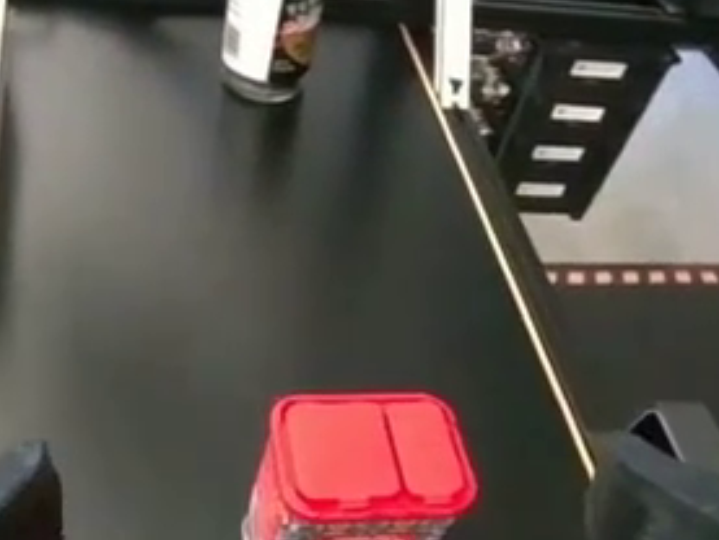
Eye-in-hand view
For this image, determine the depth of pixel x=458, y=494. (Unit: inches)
Pixel x=458, y=494 sits about 11.0 inches away.

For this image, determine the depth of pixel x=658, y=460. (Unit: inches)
Pixel x=658, y=460 sits about 3.9 inches away.

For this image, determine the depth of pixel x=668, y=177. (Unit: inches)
Pixel x=668, y=177 sits about 96.4 inches away.

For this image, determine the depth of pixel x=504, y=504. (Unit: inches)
Pixel x=504, y=504 sits about 15.1 inches away.

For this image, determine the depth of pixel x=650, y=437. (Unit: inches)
Pixel x=650, y=437 sits about 14.8 inches away.

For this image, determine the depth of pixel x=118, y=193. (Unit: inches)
Pixel x=118, y=193 sits about 18.8 inches away.

